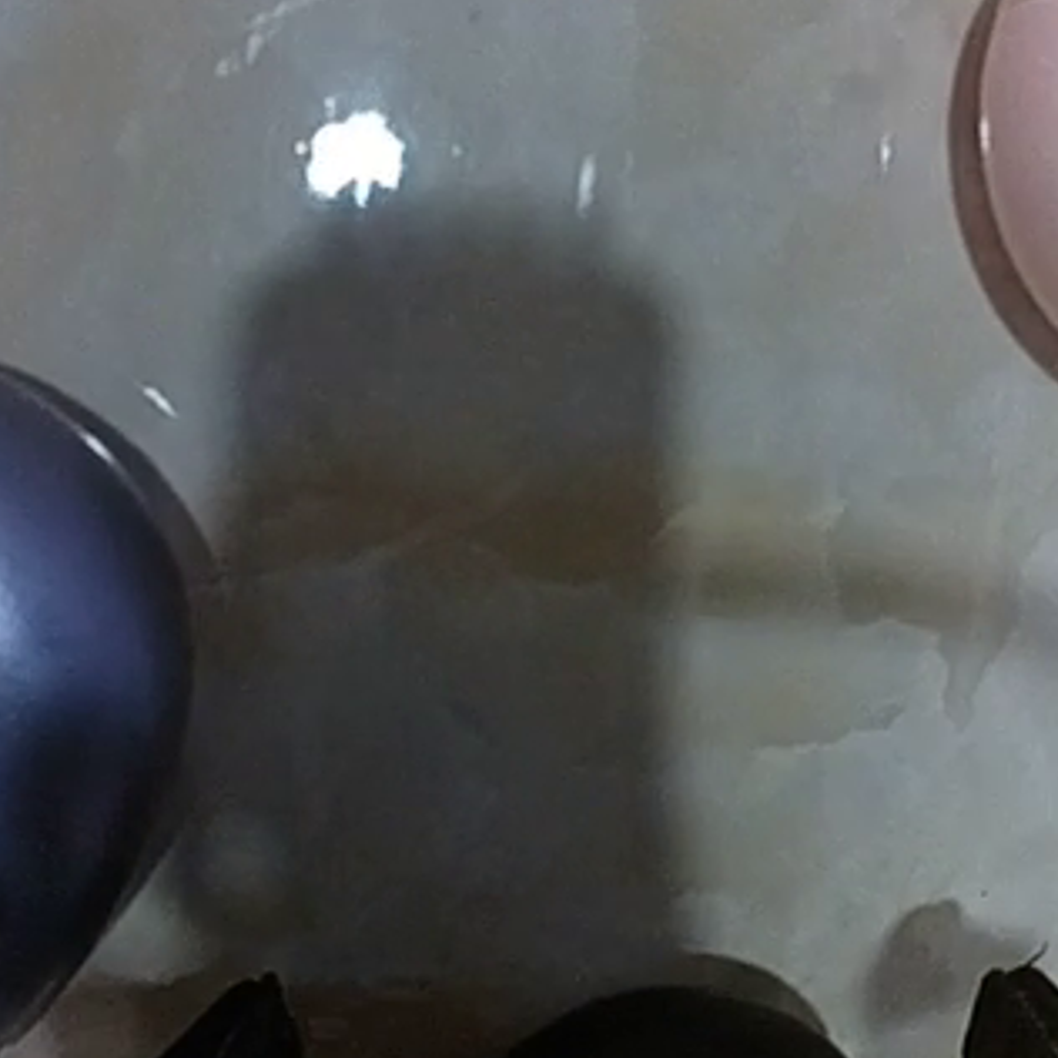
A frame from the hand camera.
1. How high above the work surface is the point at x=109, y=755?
Its height is 2.2 centimetres.
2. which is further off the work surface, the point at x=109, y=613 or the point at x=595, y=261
The point at x=109, y=613 is higher.
